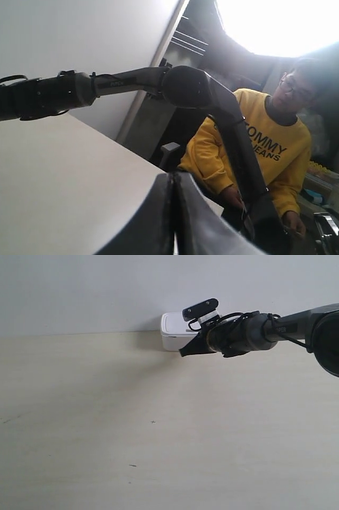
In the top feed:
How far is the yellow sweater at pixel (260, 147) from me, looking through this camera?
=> The depth is 1.31 m.
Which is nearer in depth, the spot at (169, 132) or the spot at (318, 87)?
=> The spot at (318, 87) is closer to the camera.
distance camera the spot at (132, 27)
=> The spot at (132, 27) sits about 1.24 m away.
